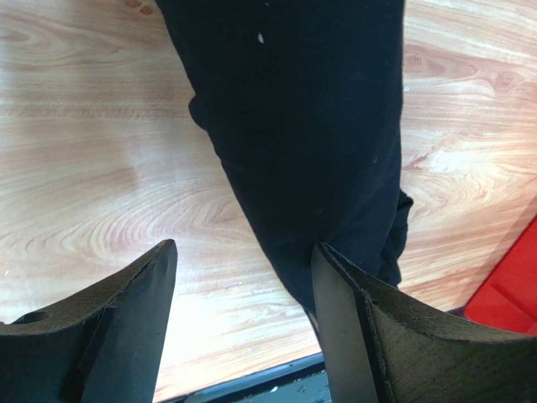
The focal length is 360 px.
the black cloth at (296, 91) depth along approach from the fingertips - 3 cm
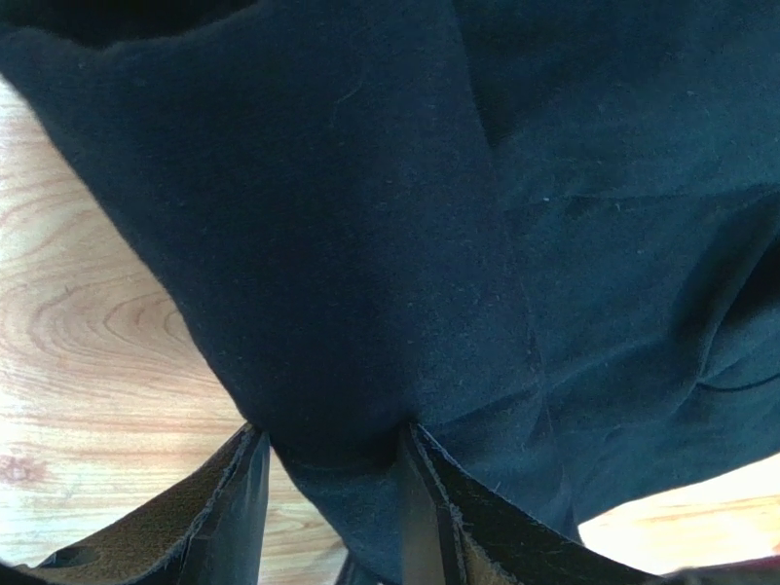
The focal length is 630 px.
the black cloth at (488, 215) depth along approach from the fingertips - 3 cm
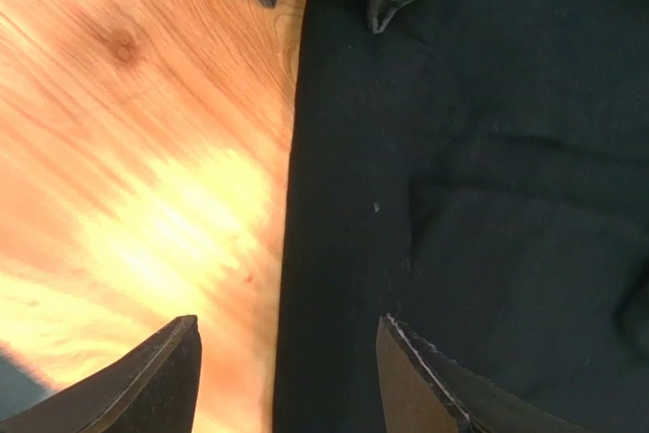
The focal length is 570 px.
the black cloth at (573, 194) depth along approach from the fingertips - 10 cm
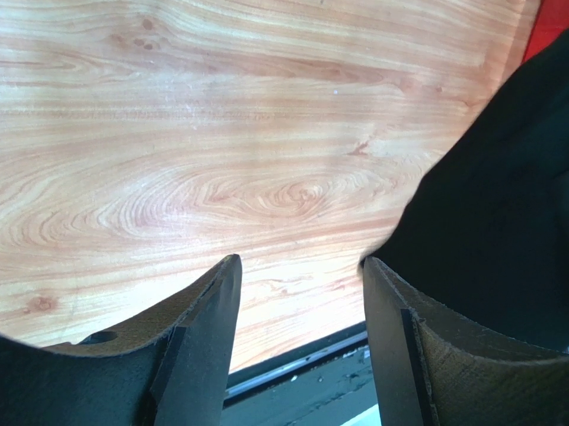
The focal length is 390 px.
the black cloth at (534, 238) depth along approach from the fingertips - 5 cm
